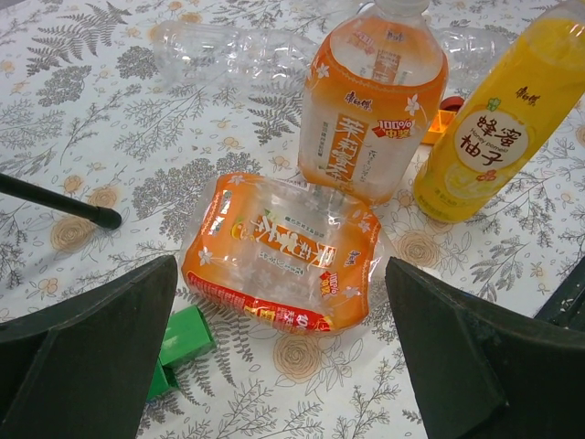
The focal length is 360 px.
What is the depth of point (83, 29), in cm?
46.5
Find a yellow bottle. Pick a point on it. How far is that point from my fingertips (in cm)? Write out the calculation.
Where the fingertips would meet: at (282, 266), depth ≈ 14.9 cm
Yellow bottle: at (535, 84), depth ≈ 21.0 cm
Forward = object depth − fingertip depth = 21.0 − 14.9 = 6.1 cm
Right of the fingertips ≈ 15.0 cm
Down from the fingertips ≈ -10.0 cm
Total distance = √(forward² + right² + down²) = √(6.1² + 15.0² + (-10.0)²) = 19.0 cm
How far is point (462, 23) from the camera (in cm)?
48.4
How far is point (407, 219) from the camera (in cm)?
35.0
